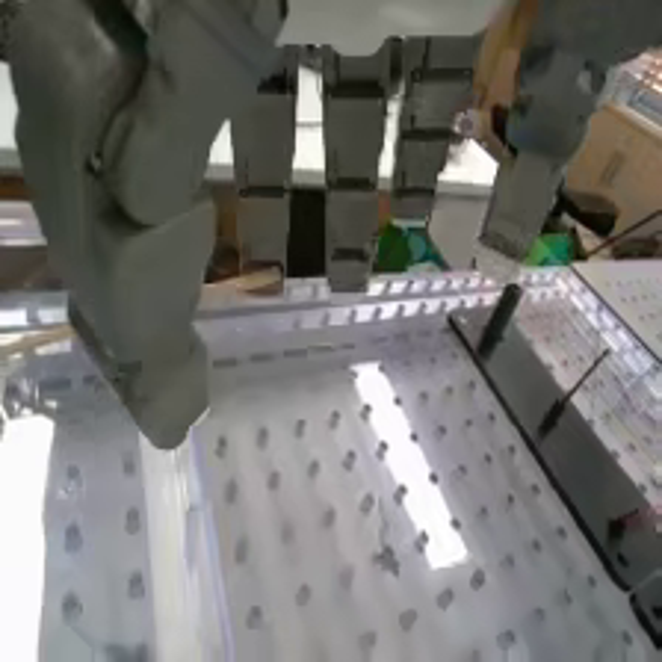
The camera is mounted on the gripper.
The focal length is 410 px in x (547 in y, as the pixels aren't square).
- I'm trying to figure out if pixel (16, 302) or pixel (562, 388) is closer to the camera. Which?
= pixel (16, 302)
- whats closer to the camera pixel (613, 226) or pixel (483, 101)
= pixel (613, 226)
- Checking: how far is pixel (630, 72) from my camera right now (centimeters)? Digits only.
= 262.0
- Along the viewing direction, how far away is pixel (279, 373) (centimeters)? Digits only.
= 28.5
- How far apart, point to point, are pixel (279, 373) and pixel (630, 72) (centimeters)? Digits only.
= 331.1
